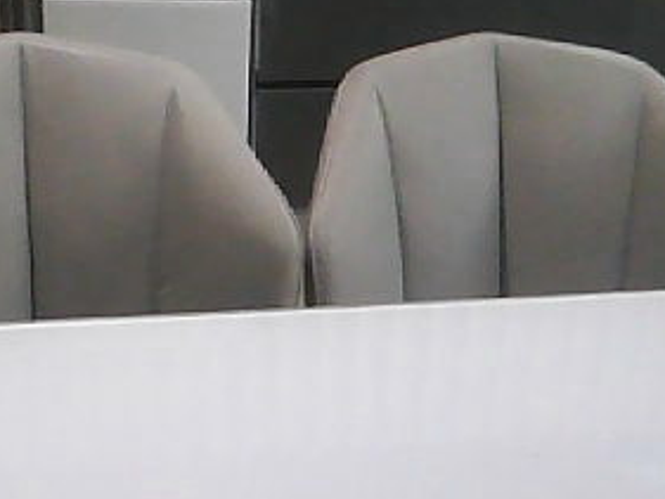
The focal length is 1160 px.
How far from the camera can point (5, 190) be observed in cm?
112.4

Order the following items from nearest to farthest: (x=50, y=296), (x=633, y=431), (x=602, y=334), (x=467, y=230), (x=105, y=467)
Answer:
(x=105, y=467) < (x=633, y=431) < (x=602, y=334) < (x=50, y=296) < (x=467, y=230)

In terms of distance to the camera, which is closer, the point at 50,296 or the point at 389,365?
the point at 389,365

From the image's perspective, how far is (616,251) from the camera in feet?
4.116

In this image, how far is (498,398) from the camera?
0.783m

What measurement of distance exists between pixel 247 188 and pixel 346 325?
26.6 cm

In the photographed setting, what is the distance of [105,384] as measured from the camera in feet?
2.521

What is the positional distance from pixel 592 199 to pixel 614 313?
32.7cm

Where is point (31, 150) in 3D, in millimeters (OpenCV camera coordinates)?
(-298, -99, 1137)

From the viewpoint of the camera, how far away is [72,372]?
78.6cm

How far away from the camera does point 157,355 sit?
82.0cm

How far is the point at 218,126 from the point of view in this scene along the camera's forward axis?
1141 millimetres

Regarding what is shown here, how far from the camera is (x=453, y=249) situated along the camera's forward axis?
124.2 centimetres

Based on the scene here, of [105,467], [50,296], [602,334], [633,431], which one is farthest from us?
[50,296]

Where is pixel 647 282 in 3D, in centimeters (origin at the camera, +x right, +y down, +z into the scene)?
(32.3, 3.6, 124.1)

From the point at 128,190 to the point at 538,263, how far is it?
44.5 centimetres

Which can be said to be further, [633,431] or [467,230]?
[467,230]

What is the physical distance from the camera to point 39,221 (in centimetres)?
114.0

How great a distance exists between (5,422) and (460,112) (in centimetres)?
68.5

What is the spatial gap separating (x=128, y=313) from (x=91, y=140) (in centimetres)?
17.5

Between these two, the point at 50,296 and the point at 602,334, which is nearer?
the point at 602,334

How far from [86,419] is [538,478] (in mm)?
277

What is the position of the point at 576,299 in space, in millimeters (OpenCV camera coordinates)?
(198, 42, 976)
